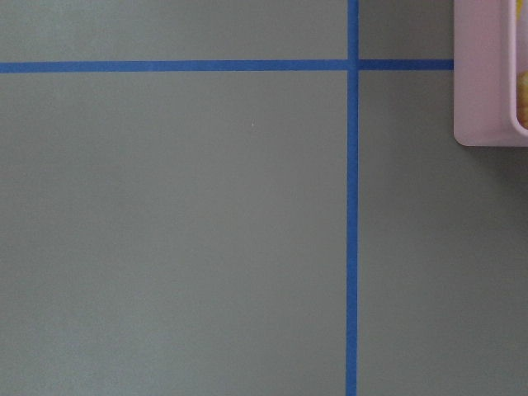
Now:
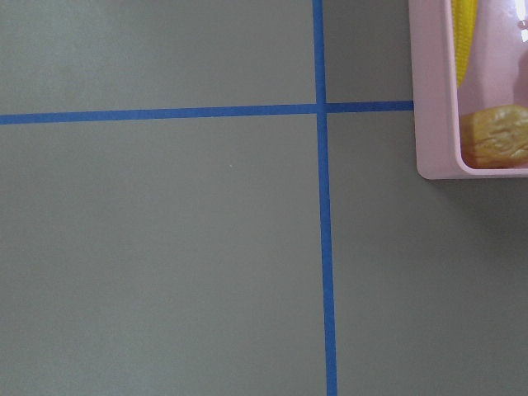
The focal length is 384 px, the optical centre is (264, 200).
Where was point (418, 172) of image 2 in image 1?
[455, 137]
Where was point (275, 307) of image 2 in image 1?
[296, 276]
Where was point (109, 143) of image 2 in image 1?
[122, 96]
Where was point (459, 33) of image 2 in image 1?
out of view
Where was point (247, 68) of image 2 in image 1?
[274, 18]
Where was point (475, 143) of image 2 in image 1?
[524, 105]
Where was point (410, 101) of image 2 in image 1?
[449, 60]
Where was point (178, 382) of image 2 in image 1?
[193, 349]
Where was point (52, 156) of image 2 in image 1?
[60, 109]
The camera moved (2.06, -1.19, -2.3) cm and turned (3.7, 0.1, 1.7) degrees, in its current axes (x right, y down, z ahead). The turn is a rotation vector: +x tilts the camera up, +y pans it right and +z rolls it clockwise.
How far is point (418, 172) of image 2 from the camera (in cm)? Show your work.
In image 1: (455, 137)
Lens distortion: small
Without the rotation = (455, 137) rotated by (-3.7, -0.1, -1.7) degrees = (451, 157)
Shift in x = 451 - 418 = 33 px
Pixels from centre = 451 - 264 = 187 px
Depth = (focal length × move right - pixels from centre × move ahead) / shift = (384 × 2.06 - 187 × (-2.3)) / 33 = (791.04 - (-430.1)) / 33 = 1221.14 / 33 = 37.0 cm
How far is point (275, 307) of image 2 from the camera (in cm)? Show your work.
In image 1: (296, 276)
Lens distortion: small
Without the rotation = (296, 276) rotated by (-3.7, -0.1, -1.7) degrees = (298, 301)
Shift in x = 298 - 275 = 23 px
Pixels from centre = 298 - 264 = 34 px
Depth = (focal length × move right - pixels from centre × move ahead) / shift = (384 × 2.06 - 34 × (-2.3)) / 23 = (791.04 - (-78.2)) / 23 = 869.24 / 23 = 37.8 cm
